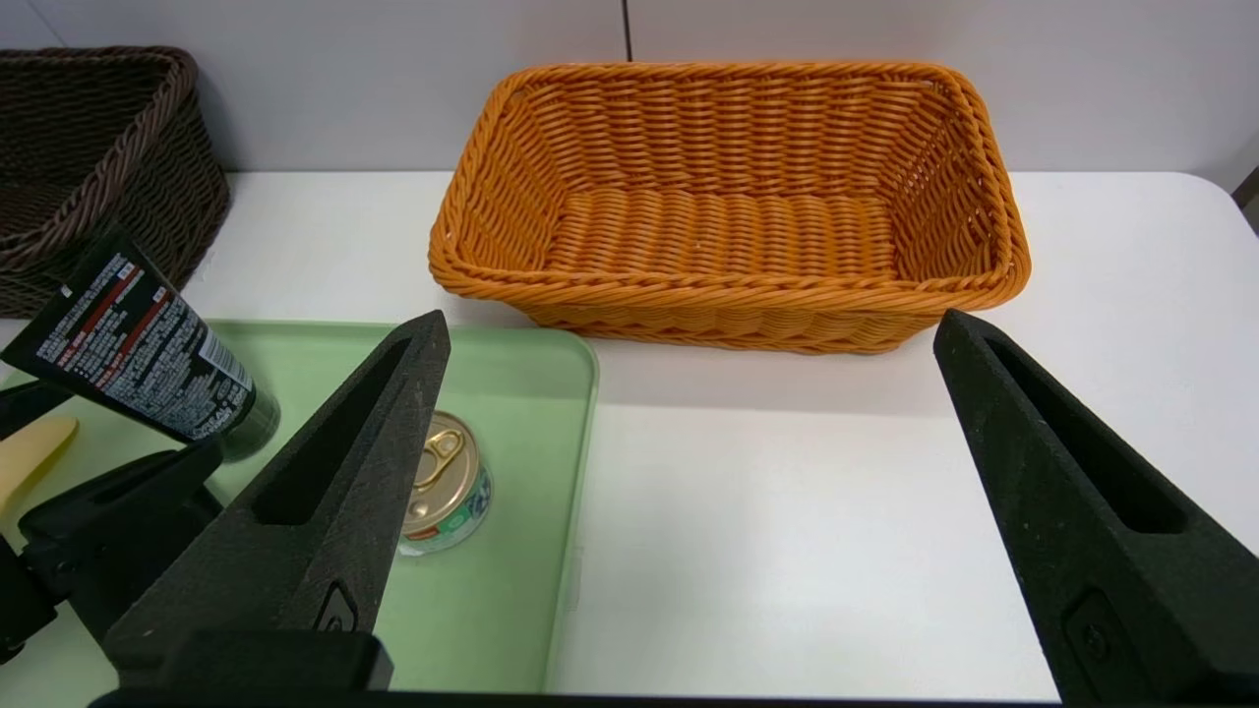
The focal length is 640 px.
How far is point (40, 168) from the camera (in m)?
0.517
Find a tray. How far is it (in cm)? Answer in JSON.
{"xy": [510, 551], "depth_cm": 32.0}
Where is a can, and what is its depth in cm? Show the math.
Pixel: (448, 481)
Endpoints: (436, 551), (469, 426)
Span in the image = sqrt((469 - 436)**2 + (551 - 426)**2) = 129 px
Actual span ~ 6.3 cm
Distance from the camera = focal length * actual span / span in the image = 640 * 6.3 / 129 = 31.3 cm
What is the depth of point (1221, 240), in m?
0.402
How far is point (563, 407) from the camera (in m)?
0.367
